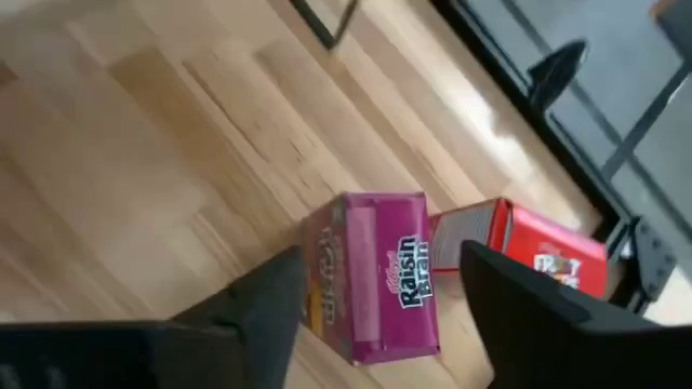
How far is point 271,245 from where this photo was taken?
261 mm

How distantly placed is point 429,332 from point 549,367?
0.087 meters

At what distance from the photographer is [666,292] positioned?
1.202 ft

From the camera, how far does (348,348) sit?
0.147m

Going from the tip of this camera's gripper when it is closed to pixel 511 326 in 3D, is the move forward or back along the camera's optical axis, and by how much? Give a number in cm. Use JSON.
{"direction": "back", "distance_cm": 3.1}

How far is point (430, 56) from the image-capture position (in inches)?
13.37

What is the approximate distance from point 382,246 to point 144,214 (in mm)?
178

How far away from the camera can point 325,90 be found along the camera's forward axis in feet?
0.985

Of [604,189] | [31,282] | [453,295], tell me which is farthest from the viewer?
[604,189]

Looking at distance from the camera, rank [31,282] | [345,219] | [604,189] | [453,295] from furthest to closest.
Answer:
[604,189] > [453,295] > [31,282] > [345,219]

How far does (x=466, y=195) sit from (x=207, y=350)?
303 mm

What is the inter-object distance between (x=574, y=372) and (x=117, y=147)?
0.277 m

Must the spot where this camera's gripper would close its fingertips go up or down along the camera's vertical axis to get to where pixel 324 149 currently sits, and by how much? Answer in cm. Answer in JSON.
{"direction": "up", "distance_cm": 5.6}

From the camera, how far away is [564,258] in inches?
7.04

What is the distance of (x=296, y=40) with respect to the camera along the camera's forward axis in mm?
301

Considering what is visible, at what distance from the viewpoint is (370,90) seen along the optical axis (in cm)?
31.3

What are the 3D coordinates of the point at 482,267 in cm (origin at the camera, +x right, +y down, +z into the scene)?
(3.4, 1.9, 9.1)

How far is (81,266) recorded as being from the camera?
22.1 centimetres

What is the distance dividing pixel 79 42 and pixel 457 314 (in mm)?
354

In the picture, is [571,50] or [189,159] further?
[571,50]

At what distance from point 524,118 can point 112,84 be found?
1.196 ft

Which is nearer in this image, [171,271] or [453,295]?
[171,271]

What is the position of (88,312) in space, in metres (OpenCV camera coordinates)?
(-0.164, 0.073, 0.218)

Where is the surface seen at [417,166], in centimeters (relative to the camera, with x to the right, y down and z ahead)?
(5.9, -2.5, 31.3)

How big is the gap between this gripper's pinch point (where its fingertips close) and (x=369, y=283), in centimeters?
4.1

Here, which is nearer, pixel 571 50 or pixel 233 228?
pixel 233 228

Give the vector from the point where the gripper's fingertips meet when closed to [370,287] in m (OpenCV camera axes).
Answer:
(-0.003, 0.020, 0.037)
